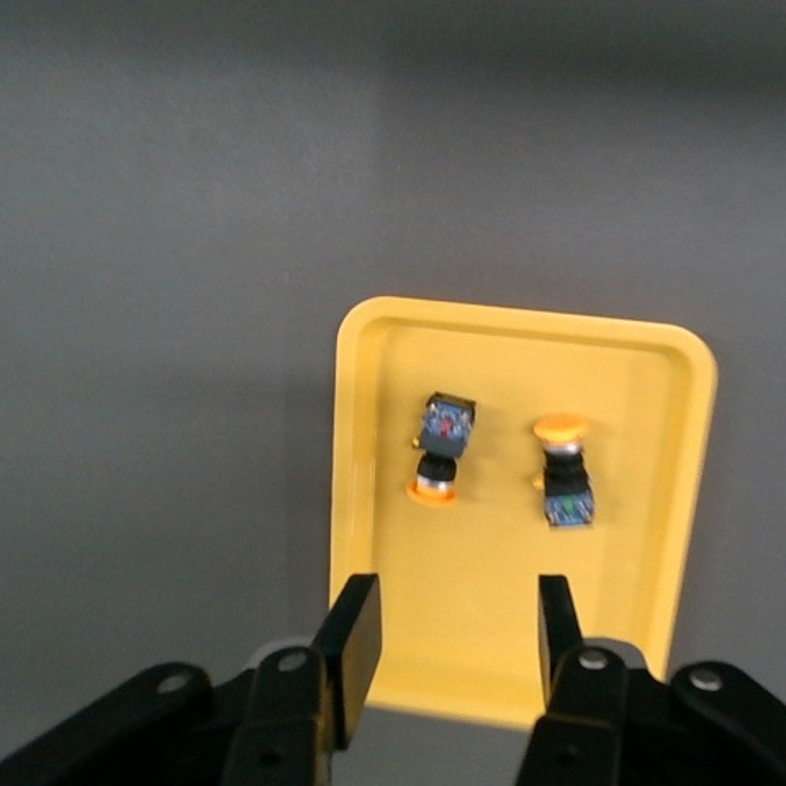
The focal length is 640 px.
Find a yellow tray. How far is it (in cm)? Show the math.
Position in the image: (457, 565)
Endpoints: (332, 499), (687, 534)
Apparent size = √((687 − 332)² + (534 − 499)²) = 357 px
Real size ≈ 26.5 cm
Depth = focal length × real size / apparent size = 640 × 26.5 / 357 = 47.5 cm
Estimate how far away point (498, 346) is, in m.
0.471
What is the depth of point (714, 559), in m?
0.490
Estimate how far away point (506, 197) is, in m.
0.450
